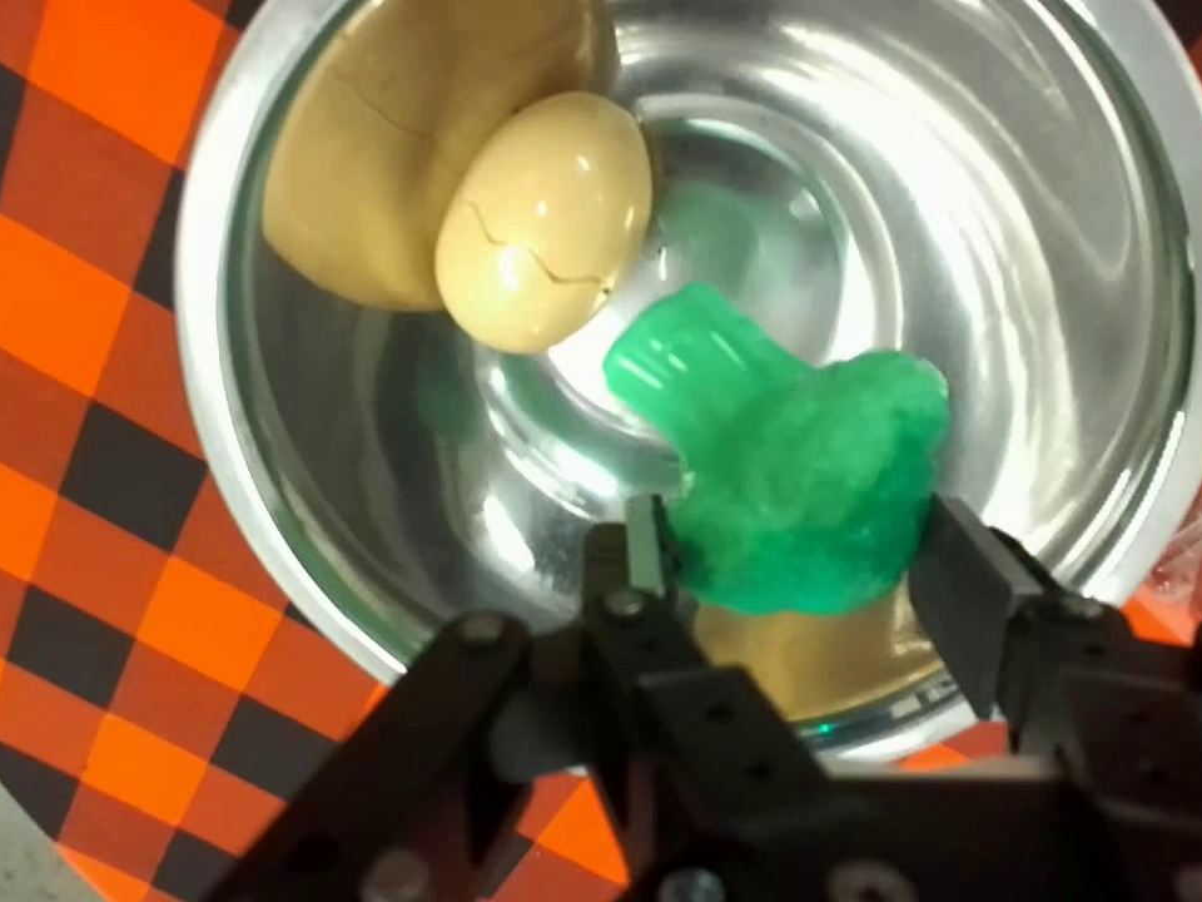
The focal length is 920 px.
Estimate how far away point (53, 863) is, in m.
1.54
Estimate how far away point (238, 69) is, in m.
0.16
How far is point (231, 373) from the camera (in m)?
0.19
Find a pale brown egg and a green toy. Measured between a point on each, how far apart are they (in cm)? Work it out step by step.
Pale brown egg: at (544, 227), depth ≈ 20.1 cm
Green toy: at (804, 442), depth ≈ 15.2 cm
Offset in the image plane ≈ 6.7 cm
Depth offset = 20.1 − 15.2 = 4.9 cm
Straight-line distance = √(offset in the image plane² + depth offset²) = √(6.7² + 4.9²) = 8.3 cm
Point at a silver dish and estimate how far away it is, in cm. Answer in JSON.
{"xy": [949, 158], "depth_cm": 19.5}
